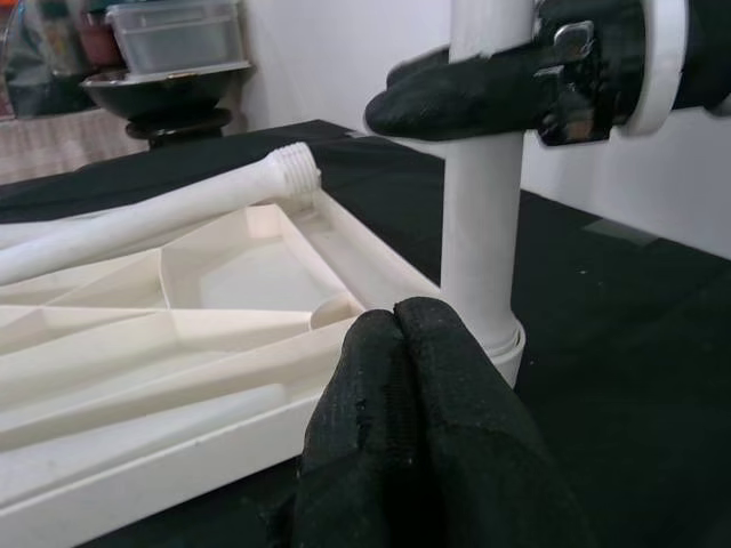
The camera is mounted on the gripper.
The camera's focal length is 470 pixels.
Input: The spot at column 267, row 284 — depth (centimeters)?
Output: 35.9
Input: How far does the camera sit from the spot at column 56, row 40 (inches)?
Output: 42.3
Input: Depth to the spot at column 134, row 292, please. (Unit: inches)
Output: 13.5
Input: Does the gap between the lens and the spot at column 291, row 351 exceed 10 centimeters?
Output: Yes
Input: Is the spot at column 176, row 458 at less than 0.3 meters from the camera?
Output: Yes
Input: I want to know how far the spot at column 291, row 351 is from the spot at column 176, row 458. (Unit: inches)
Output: 2.6
